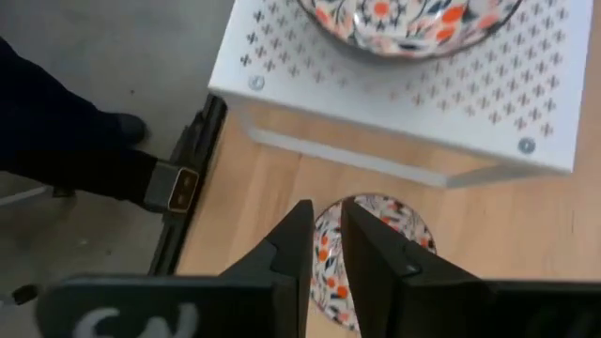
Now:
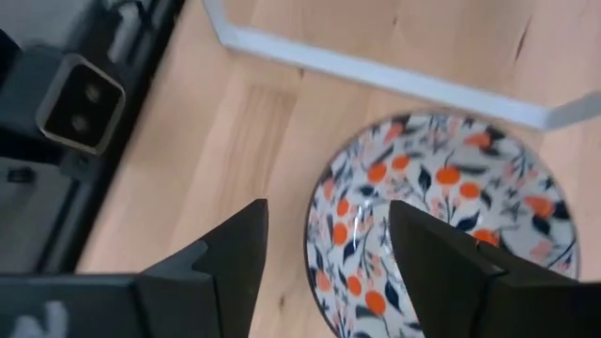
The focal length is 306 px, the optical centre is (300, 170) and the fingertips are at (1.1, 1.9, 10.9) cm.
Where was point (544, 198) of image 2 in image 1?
[424, 238]
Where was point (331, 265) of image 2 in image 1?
[317, 272]
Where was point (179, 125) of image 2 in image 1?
[228, 191]
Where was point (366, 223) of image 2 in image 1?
[338, 248]
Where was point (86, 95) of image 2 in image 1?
[184, 183]
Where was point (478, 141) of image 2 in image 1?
[392, 207]
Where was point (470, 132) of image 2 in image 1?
[387, 203]
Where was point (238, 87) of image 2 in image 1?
[262, 167]
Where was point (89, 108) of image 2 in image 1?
[184, 189]
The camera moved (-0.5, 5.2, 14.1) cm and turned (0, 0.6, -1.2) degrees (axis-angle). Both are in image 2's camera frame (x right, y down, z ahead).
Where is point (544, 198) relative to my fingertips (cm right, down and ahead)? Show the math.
Same point in image 1: (424, 238)
Lens distortion: small
Without the rotation = (424, 238) rotated by (0, -0.6, 1.2) degrees = (419, 240)
Parallax in x = 419 - 544 = -125 px
Pixels from centre = 419 - 300 = 119 px
Depth = (focal length * move right - pixels from centre * move ahead) / parallax = (306 * (-0.5) - 119 * 14.1) / (-125) = (-153 - 1677.9) / (-125) = -1830.9 / (-125) = 14.6 cm
Right of the camera: about 11.8 cm
Down from the camera: about 1.4 cm
Offset = (right, down, depth) - fingertips = (11.8, 1.4, 14.6) - (1.1, 1.9, 10.9) = (10.7, -0.5, 3.7) cm
Between the fingers? no
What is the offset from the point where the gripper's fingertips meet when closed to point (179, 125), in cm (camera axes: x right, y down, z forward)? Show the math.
Same point in image 1: (228, 191)
Lens distortion: small
Without the rotation = (228, 191) rotated by (0, -0.6, 1.2) degrees = (224, 190)
Parallax in y = 190 - 125 = 65 px
Pixels from centre = 190 - 170 = 20 px
Depth = (focal length * move down - pixels from centre * move ahead) / parallax = (306 * 5.2 - 20 * 14.1) / 65 = (1591.2 - 282) / 65 = 1309.2 / 65 = 20.1 cm
Right of the camera = (x - centre x) * depth / focal length = (179 - 300) * 20.1 / 306 = -7.9 cm
Down from the camera = (y - centre y) * depth / focal length = (125 - 170) * 20.1 / 306 = -3.0 cm
Offset = (right, down, depth) - fingertips = (-7.9, -3.0, 20.1) - (1.1, 1.9, 10.9) = (-9.0, -4.9, 9.2) cm
Between the fingers? no
